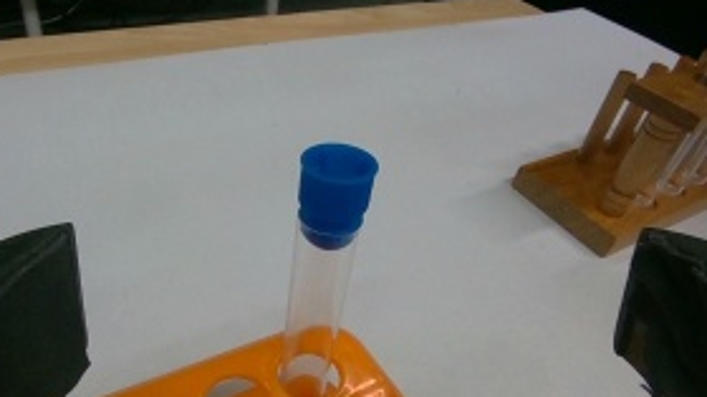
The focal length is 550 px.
(1) To grasp the blue cap located at <339, 168>, what opening width is needed?
Solution: 0.6 inches
(2) What's the end-to-end length of the blue cap located at <339, 168>?
[1] 1.6 inches
[2] 3.0 inches
[3] 0.9 inches
Solution: [3]
(3) The blue cap located at <339, 168> or the wooden stand, which one's closer?
[1] the wooden stand
[2] the blue cap
Solution: [2]
